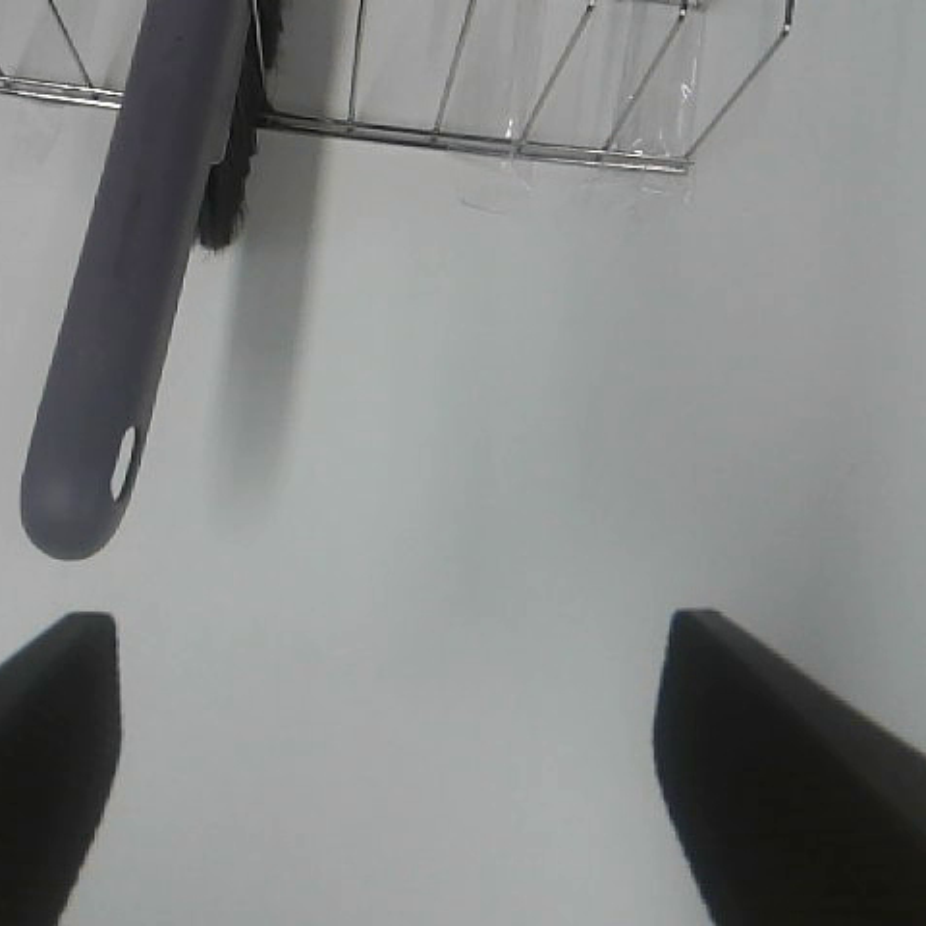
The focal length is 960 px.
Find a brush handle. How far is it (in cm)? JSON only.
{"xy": [137, 309], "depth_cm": 27.4}
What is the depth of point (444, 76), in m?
0.425
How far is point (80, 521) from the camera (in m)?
0.265
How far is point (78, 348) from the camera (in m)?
0.268
